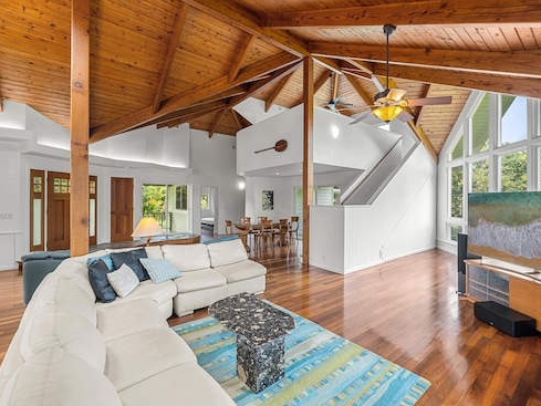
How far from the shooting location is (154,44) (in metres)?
5.25

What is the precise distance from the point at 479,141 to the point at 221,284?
21.7 ft

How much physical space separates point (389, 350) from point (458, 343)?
2.57 ft

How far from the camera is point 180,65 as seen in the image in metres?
5.87

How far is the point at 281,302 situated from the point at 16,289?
441 cm

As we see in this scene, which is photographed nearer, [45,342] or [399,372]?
[45,342]

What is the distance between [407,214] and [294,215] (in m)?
4.64

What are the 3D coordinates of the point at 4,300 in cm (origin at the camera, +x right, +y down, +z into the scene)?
(-385, 140, 440)

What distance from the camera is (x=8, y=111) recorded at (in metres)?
5.86

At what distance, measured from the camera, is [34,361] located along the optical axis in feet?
4.41

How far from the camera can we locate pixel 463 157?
6.60m

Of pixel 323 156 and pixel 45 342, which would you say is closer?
pixel 45 342

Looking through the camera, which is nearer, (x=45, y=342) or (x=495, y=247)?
(x=45, y=342)

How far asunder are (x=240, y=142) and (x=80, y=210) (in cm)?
571

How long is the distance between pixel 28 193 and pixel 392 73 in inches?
322

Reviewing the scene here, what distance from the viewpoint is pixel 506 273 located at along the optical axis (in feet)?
10.7

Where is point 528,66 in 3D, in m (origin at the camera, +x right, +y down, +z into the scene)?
(2.89, -1.53, 2.78)

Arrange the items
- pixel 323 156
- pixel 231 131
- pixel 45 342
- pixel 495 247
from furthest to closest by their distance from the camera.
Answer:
pixel 231 131
pixel 323 156
pixel 495 247
pixel 45 342

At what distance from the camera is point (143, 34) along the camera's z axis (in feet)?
16.3

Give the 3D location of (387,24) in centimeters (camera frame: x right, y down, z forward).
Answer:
(145, -220, 318)

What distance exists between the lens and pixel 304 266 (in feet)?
19.2

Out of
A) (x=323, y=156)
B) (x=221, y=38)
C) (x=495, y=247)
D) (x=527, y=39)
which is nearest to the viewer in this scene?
(x=527, y=39)

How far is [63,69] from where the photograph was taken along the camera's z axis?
5.40 meters
